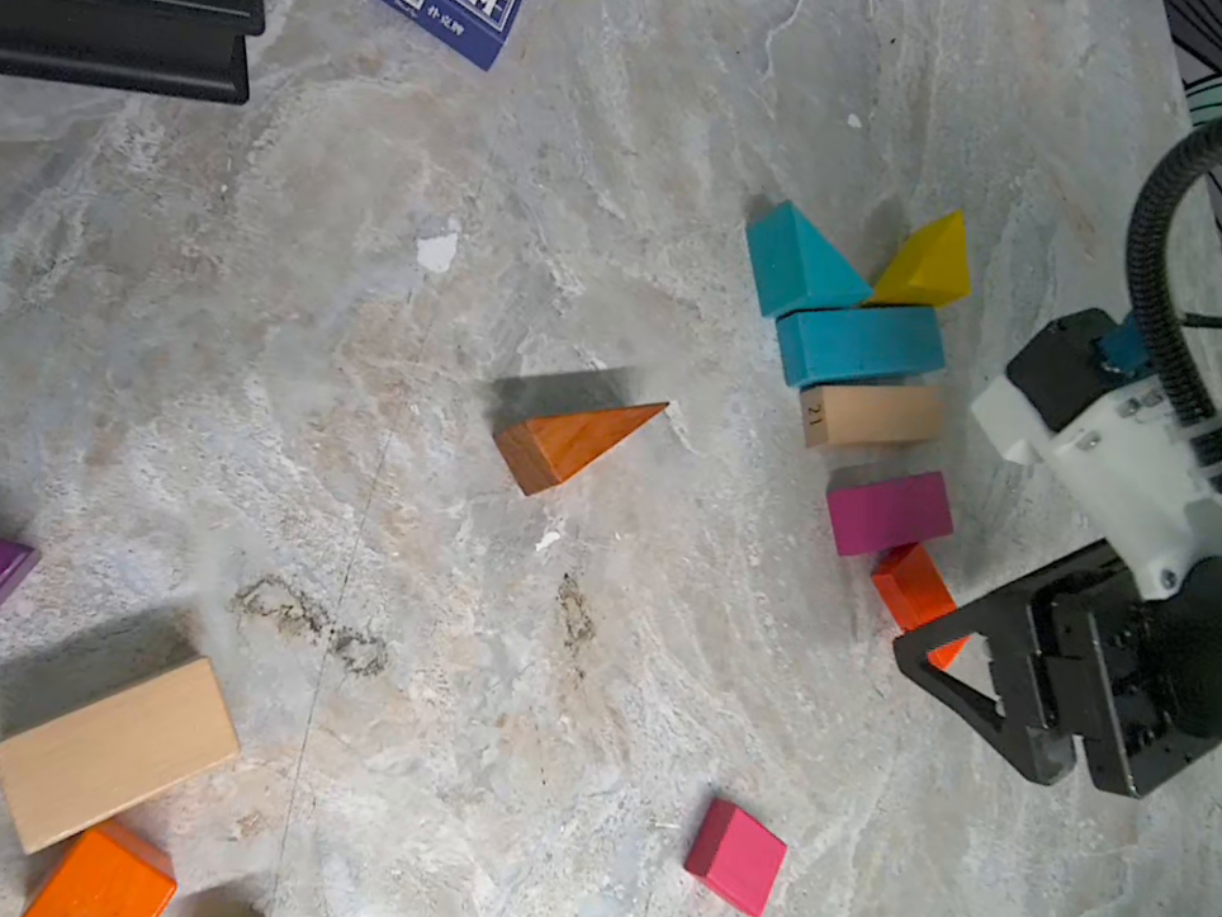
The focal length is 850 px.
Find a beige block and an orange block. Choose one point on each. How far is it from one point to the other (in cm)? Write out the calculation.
Beige block: at (102, 759), depth ~ 23.2 cm
Orange block: at (102, 902), depth ~ 22.8 cm
Difference in the image plane ~ 3.5 cm
Depth difference = 23.2 - 22.8 = 0.4 cm
Straight-line distance = sqrt(difference in the image plane**2 + depth difference**2) = sqrt(3.5**2 + 0.4**2) = 3.5 cm
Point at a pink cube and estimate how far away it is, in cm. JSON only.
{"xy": [735, 854], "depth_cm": 32.8}
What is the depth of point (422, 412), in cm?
31.4
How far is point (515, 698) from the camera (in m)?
0.315
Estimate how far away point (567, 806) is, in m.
0.318
